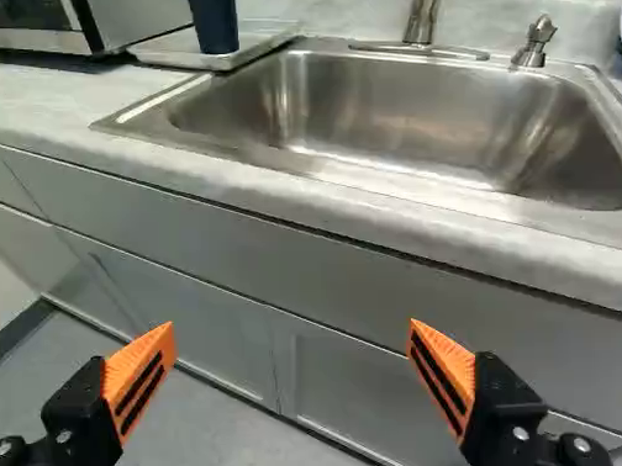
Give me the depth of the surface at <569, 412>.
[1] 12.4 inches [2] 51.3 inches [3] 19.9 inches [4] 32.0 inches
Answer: [1]
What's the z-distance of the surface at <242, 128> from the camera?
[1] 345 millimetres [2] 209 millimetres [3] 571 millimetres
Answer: [3]
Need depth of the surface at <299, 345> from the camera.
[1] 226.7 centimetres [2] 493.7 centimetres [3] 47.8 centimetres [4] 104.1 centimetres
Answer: [3]
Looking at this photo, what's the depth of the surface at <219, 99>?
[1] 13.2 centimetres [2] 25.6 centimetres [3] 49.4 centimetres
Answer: [3]
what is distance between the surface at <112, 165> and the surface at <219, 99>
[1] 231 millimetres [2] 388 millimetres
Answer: [1]
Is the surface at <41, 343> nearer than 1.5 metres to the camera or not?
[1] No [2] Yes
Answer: [2]
